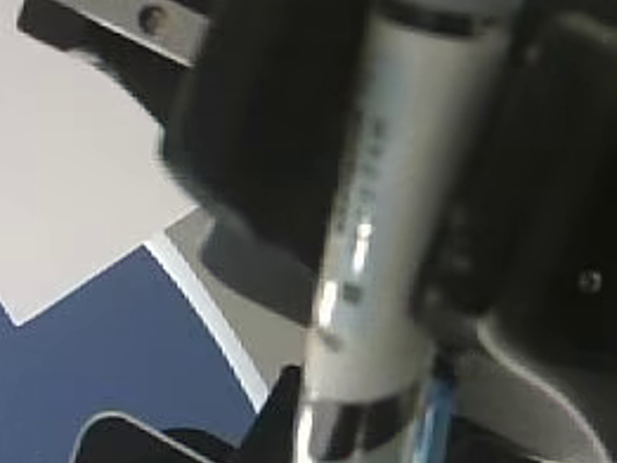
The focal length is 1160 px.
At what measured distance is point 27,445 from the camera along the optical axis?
240.8 centimetres

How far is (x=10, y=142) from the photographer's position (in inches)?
45.70

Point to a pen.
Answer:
(398, 126)

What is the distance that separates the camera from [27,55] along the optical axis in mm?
1129

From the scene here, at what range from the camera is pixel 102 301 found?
9.314ft
